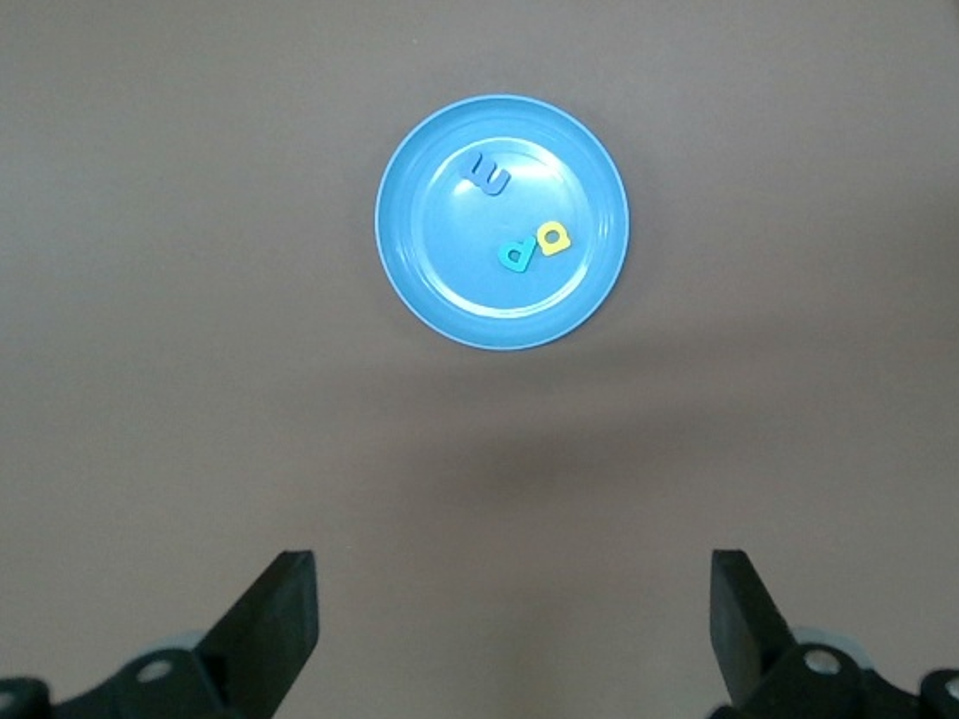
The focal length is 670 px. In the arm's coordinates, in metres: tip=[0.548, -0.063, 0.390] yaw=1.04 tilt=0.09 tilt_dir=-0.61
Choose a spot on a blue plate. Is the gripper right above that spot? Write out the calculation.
Blue plate: pixel (501, 201)
Where the gripper would land: (549, 305)
Offset right in the picture ~ -0.036 m
Offset up in the picture ~ 0.085 m
Picture right, in the arm's axes = (cos(yaw), sin(yaw)) = (cos(1.04), sin(1.04)) = (0.506, 0.862)
Picture up, in the arm's axes = (-sin(yaw), cos(yaw)) = (-0.862, 0.506)
Move = offset right * picture right + offset up * picture up = -0.036 * (0.506, 0.862) + 0.085 * (-0.862, 0.506) = (-0.091, 0.012) m
New position = tip + move = (0.548, -0.063) + (-0.091, 0.012) = (0.457, -0.051) m
Distance to move = sqrt((-0.091)**2 + 0.012**2) = 0.092 m
Lined up (within 0.02 m)? 0.092 >= 0.02, so no
